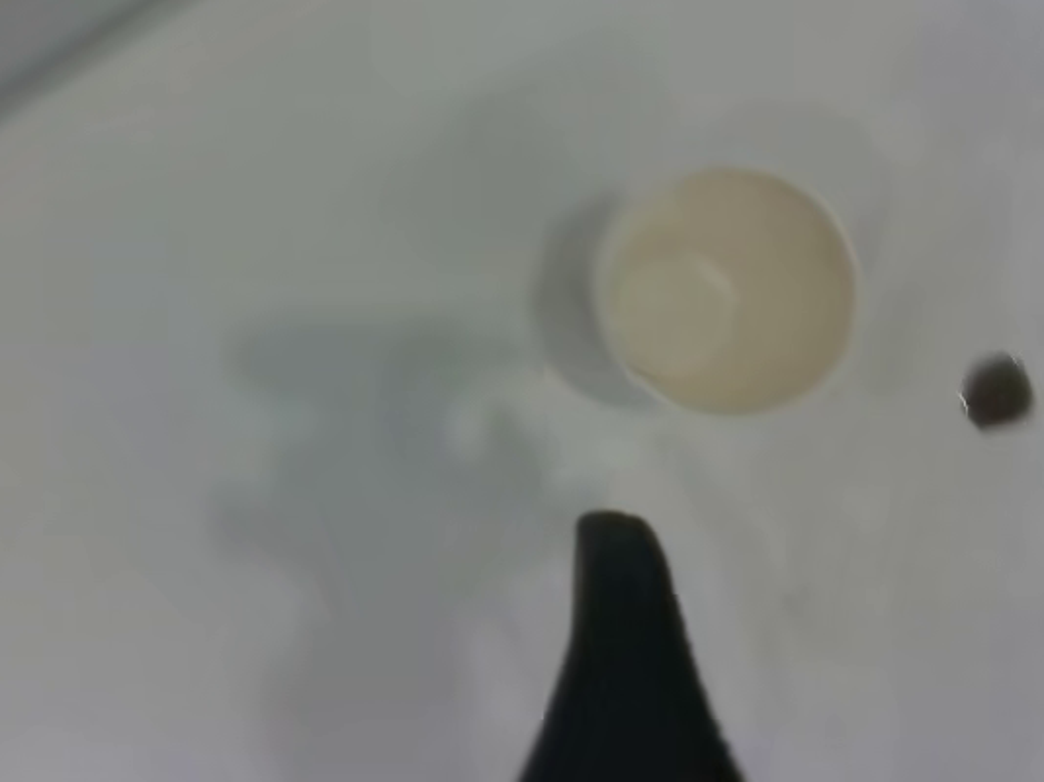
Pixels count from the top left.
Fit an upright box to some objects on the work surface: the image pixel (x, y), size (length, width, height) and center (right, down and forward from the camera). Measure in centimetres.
white cup: [726, 290], [10.7, 9.8, 4.9], [8.3, -4.3, 51.9] cm

